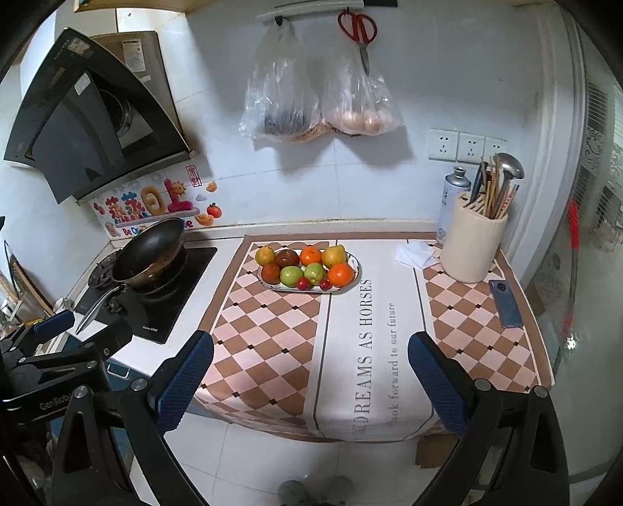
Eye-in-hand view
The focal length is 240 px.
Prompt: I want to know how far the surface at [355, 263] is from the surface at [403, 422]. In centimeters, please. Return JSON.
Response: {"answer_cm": 41.2}

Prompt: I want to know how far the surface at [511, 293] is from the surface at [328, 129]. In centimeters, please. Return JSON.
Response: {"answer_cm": 65.9}

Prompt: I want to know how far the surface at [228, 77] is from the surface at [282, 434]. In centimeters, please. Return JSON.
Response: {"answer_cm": 103.7}

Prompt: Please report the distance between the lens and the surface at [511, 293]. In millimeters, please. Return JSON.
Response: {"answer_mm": 479}

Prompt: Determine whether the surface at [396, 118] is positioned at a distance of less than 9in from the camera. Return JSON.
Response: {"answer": false}

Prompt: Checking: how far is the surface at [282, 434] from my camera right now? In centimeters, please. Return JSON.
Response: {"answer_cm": 59.6}

